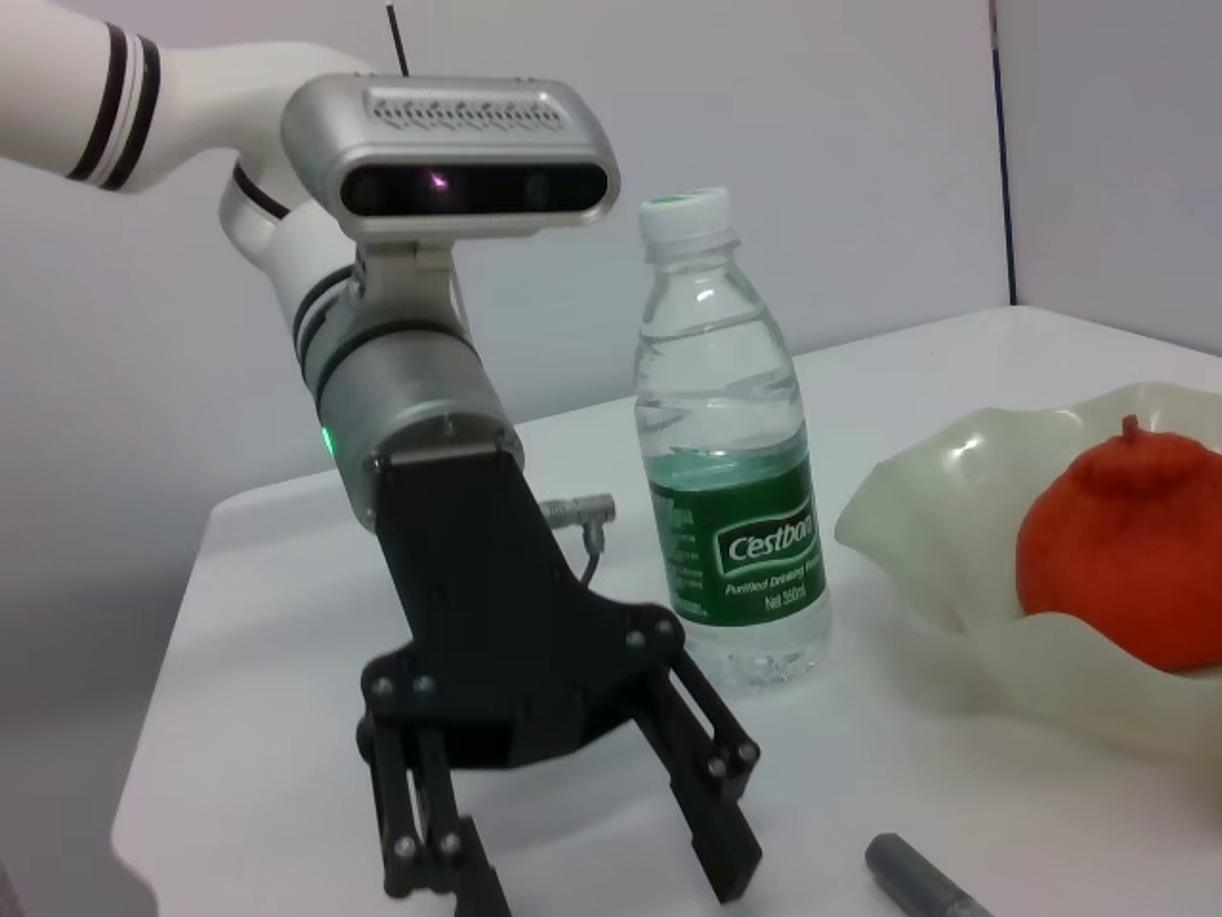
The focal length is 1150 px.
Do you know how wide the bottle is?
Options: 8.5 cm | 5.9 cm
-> 5.9 cm
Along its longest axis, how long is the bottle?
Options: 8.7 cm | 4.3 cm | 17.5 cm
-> 17.5 cm
